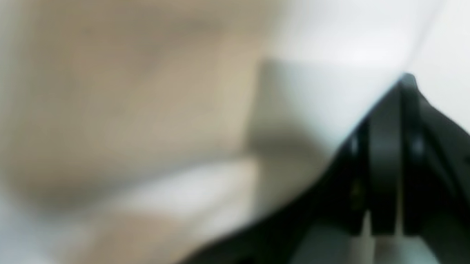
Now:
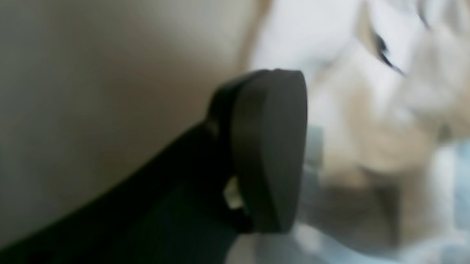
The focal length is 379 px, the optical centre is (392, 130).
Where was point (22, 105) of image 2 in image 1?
out of view
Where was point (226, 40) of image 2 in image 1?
out of view
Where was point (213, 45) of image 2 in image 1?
out of view
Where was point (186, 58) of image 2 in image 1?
out of view
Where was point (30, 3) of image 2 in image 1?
out of view
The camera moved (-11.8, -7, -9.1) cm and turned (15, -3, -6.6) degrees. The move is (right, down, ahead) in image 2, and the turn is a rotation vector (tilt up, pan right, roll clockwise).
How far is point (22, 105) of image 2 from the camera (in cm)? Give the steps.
In image 1: out of view, so can't triangulate
Depth ≈ 24.1 cm
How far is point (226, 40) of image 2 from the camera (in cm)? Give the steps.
In image 1: out of view, so can't triangulate
Depth ≈ 23.5 cm
